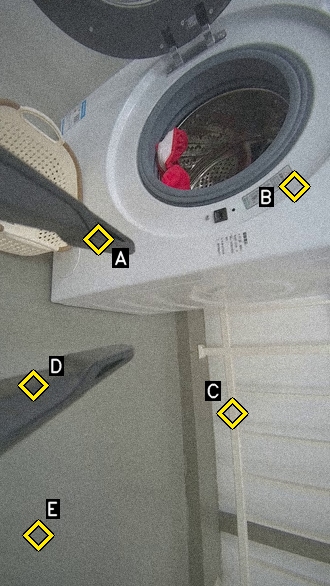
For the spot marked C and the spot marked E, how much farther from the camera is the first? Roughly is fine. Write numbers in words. seventy-eight centimetres
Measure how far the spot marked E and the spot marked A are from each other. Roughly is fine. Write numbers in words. seventy-three centimetres
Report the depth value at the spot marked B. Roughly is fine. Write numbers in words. thirty-five centimetres
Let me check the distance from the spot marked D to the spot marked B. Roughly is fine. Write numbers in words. forty-one centimetres
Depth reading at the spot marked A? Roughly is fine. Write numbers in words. eight centimetres
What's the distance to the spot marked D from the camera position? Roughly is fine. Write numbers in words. six centimetres
